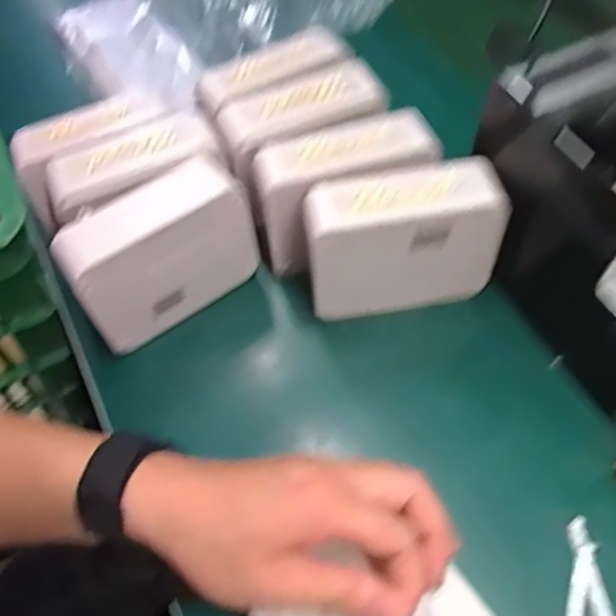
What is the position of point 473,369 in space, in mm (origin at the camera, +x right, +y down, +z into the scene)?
(131, 49, 463)

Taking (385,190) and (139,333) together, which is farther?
(139,333)

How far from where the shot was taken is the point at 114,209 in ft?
1.24

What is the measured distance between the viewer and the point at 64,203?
38.6cm

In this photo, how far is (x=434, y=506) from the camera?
0.30 metres

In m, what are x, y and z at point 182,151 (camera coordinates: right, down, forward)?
(-0.088, -0.109, 0.401)

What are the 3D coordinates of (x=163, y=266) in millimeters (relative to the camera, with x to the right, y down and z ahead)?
(-98, -29, 389)

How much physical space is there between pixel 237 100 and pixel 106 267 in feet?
0.56

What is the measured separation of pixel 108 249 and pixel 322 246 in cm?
13.5

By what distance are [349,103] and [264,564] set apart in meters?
0.32

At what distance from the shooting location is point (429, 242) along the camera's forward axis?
38.1 centimetres

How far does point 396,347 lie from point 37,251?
0.961 feet

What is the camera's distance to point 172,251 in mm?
385

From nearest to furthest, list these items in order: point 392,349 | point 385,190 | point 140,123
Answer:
point 385,190 < point 140,123 < point 392,349

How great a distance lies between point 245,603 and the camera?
0.27 meters

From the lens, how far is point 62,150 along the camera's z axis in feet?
1.34

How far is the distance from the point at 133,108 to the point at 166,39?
0.16 metres

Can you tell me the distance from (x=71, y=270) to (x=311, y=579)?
0.23m

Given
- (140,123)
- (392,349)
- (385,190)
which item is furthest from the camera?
(392,349)

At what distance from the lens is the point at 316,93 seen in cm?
42.8

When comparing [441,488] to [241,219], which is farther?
[441,488]

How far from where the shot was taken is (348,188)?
0.38 metres
